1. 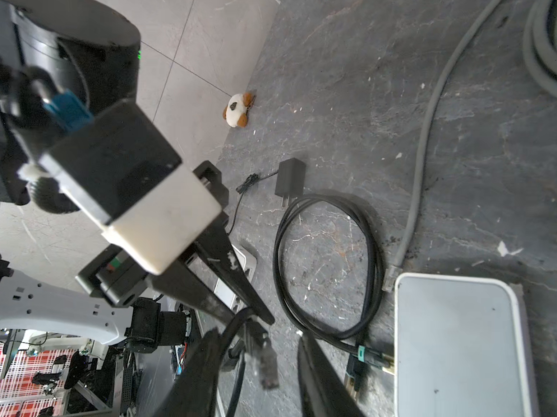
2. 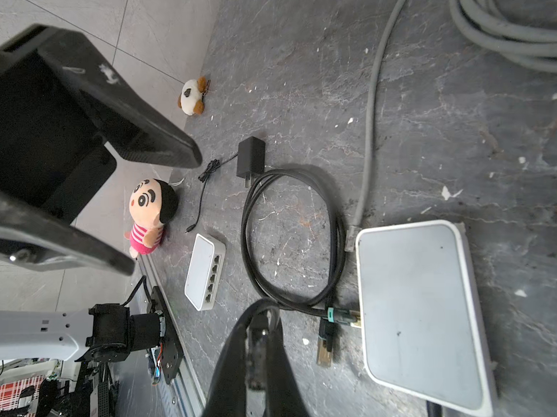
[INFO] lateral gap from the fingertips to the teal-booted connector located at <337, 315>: Right: 6.9 centimetres
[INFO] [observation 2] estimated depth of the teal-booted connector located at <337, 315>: 20.7 centimetres
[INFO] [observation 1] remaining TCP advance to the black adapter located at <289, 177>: 25.9 centimetres
